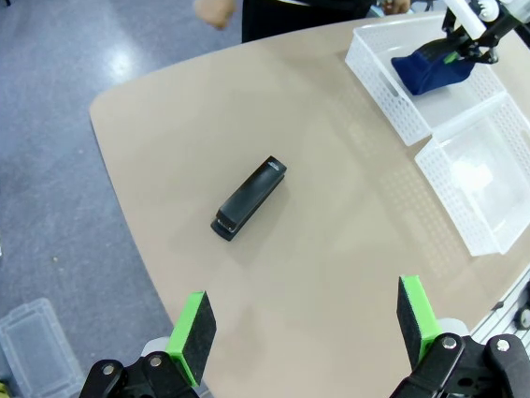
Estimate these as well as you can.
[request] Looking from the camera, where would a wedge on the pouch stop it from drifting sideways into the stapler, right or left?
[reply] Left
[request] If the stapler and the pouch traded places, would the stapler end up to the left or right of the pouch?
[reply] Right
